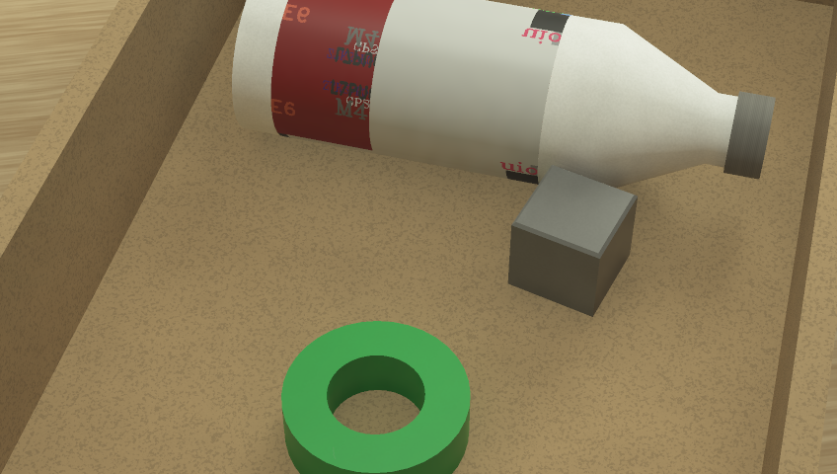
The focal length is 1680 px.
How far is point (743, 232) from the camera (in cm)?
61.6
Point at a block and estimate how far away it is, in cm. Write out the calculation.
Location: (571, 240)
Edge pixels: (547, 299), (593, 180)
Size in the image = sqrt((593 - 547)^2 + (299 - 180)^2) = 128 px
True size: about 4.5 cm
Distance from the camera = focal length * true size / size in the image = 1680 * 4.5 / 128 = 59.1 cm
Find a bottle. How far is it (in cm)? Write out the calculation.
Location: (487, 90)
Edge pixels: (236, 43), (767, 137)
Size in the image = sqrt((767 - 236)^2 + (137 - 43)^2) = 539 px
True size: about 19.3 cm
Distance from the camera = focal length * true size / size in the image = 1680 * 19.3 / 539 = 60.2 cm
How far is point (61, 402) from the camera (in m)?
0.565
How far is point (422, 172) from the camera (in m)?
0.637
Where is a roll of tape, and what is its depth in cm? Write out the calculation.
Location: (370, 368)
Edge pixels: (281, 397), (470, 397)
Size in the image = 470 - 281 = 189 px
True size: about 6.1 cm
Distance from the camera = focal length * true size / size in the image = 1680 * 6.1 / 189 = 54.2 cm
